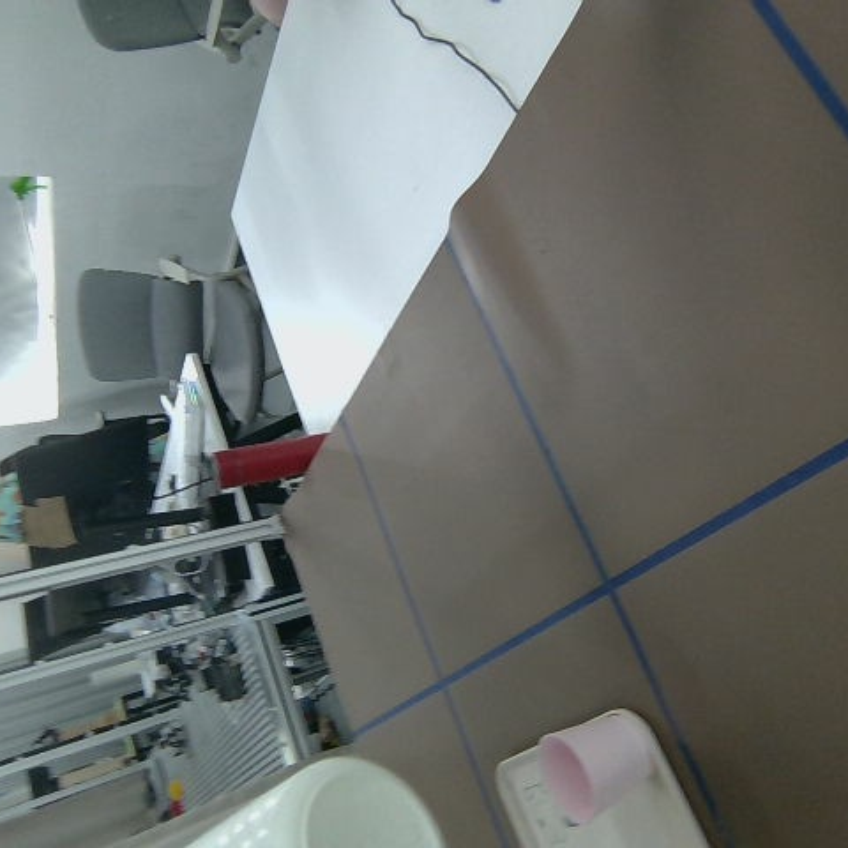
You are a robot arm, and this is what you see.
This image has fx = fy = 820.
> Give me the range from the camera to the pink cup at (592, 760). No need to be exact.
0.67 meters
